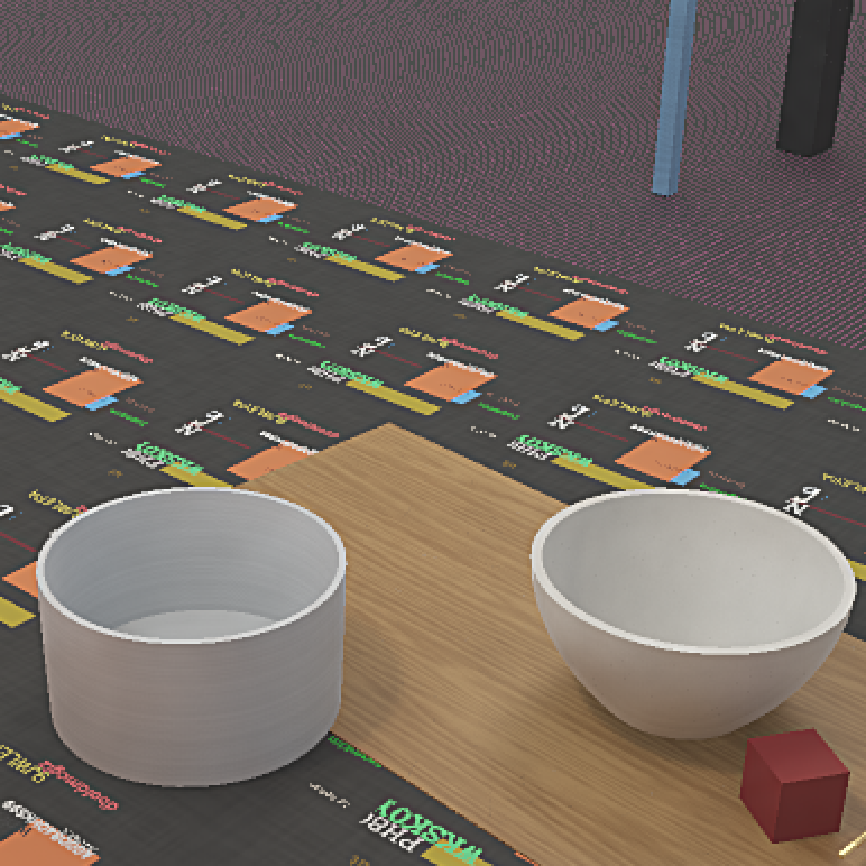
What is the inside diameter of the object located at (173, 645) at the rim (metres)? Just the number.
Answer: 0.131
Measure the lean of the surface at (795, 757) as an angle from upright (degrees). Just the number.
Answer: 90
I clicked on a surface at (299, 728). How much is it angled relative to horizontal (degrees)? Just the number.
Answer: 88
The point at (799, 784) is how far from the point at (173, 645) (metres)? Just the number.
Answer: 0.266
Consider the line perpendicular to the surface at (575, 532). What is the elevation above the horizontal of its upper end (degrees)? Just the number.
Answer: 10
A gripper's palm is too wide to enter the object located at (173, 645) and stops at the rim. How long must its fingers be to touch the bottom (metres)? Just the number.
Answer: 0.067
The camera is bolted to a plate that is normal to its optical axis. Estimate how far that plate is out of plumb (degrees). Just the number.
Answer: 26
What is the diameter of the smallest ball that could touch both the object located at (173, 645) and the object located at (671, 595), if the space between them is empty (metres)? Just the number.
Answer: 0.085
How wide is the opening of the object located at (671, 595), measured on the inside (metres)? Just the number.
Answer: 0.138
